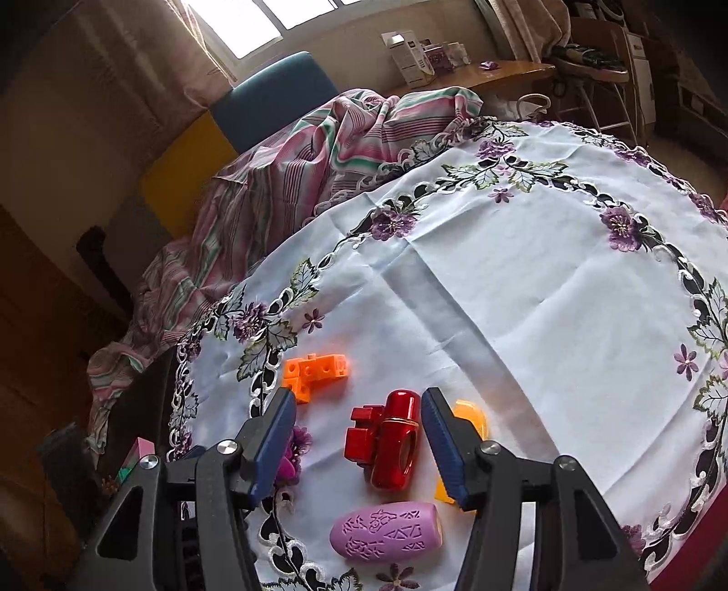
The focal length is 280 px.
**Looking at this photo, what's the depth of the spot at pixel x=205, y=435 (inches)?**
Along the camera's viewing axis, the spot at pixel x=205, y=435 is 11.1 inches out.

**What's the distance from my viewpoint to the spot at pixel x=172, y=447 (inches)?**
From where the picture was taken, the spot at pixel x=172, y=447 is about 11.9 inches away.

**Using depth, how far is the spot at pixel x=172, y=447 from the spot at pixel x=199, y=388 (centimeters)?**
The spot at pixel x=199, y=388 lies at a distance from the spot at pixel x=172, y=447 of about 10.0 centimeters.

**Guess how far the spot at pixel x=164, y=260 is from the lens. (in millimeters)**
The spot at pixel x=164, y=260 has a depth from the camera of 706 millimeters.

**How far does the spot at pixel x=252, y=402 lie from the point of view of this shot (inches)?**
The spot at pixel x=252, y=402 sits 11.2 inches from the camera.

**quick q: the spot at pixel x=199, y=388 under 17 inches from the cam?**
Yes

